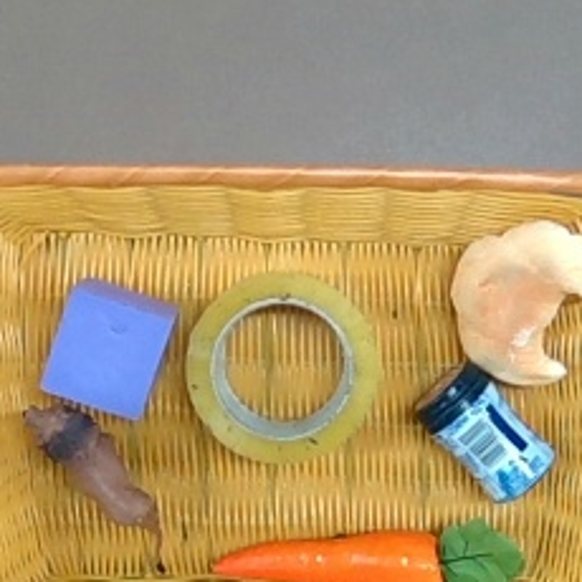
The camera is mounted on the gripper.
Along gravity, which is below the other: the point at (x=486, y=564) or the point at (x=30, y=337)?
the point at (x=30, y=337)
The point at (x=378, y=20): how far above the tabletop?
roughly 0.0cm
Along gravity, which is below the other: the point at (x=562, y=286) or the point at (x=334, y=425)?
the point at (x=334, y=425)
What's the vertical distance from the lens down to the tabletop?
roughly 61.8cm
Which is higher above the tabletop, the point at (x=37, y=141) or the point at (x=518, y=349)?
the point at (x=518, y=349)
